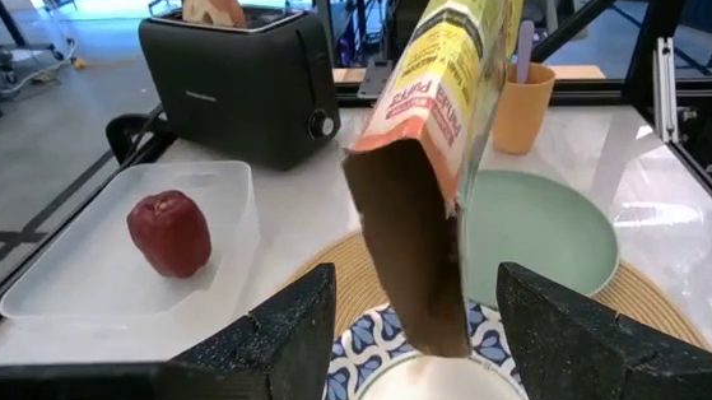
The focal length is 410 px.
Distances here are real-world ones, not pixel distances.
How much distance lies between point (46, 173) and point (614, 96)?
2663mm

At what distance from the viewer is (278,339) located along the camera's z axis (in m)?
0.066

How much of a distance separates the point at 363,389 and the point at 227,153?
1.323 ft

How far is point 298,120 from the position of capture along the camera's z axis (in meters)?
0.528

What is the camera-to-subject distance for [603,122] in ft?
1.988

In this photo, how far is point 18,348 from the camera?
1.233 ft

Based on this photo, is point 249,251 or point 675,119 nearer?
point 249,251

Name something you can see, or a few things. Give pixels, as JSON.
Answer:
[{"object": "purple-handled utensil", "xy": [525, 47]}]

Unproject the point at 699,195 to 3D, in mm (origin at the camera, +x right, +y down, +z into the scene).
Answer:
(403, -6, 455)

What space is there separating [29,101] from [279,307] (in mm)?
3966

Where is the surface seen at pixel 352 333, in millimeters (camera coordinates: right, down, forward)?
(-3, 97, 298)

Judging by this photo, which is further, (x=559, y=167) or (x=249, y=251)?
(x=559, y=167)

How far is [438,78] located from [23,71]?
4392 millimetres

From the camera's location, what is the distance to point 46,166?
2.380m

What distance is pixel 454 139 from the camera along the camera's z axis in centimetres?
13.0

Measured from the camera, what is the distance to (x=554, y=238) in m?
0.404

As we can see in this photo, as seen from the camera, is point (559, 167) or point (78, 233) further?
point (559, 167)

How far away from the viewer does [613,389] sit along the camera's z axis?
2.32 inches
